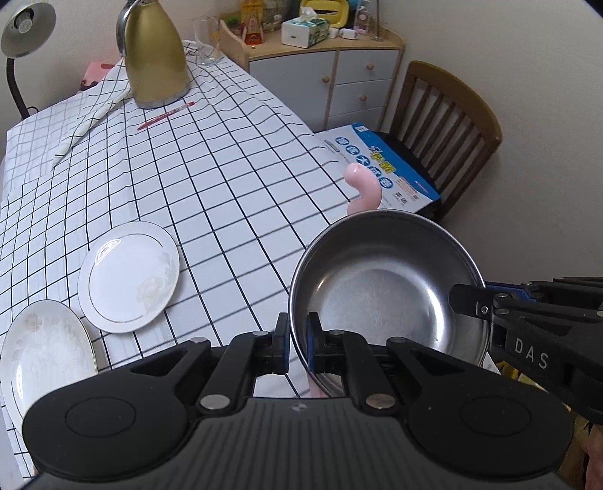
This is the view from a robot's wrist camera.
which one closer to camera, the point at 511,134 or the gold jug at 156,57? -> the gold jug at 156,57
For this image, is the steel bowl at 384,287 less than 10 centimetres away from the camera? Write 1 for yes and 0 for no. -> 0
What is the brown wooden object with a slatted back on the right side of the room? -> A chair
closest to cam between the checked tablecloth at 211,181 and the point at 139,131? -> the checked tablecloth at 211,181
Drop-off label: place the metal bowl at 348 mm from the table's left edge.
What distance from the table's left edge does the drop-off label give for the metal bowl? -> 348 mm
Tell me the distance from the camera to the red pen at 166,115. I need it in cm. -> 50.3 centimetres
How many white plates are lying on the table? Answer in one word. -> Two
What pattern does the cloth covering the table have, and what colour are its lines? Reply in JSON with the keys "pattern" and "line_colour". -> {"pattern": "grid", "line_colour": "black"}
